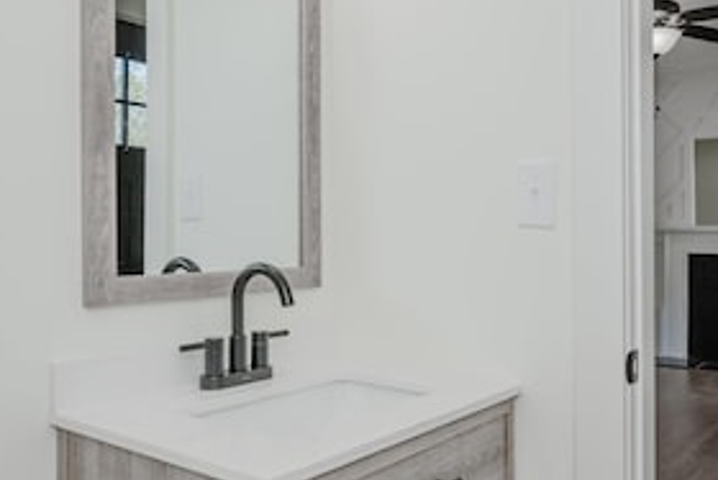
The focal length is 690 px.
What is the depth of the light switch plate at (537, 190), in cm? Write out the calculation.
Opposite edges: (537, 159), (537, 229)
Actual span ~ 13.3 cm
Apparent span = 229 - 159 = 70 px
Distance = focal length * actual span / apparent span = 690 * 13.3 / 70 = 131.1 cm
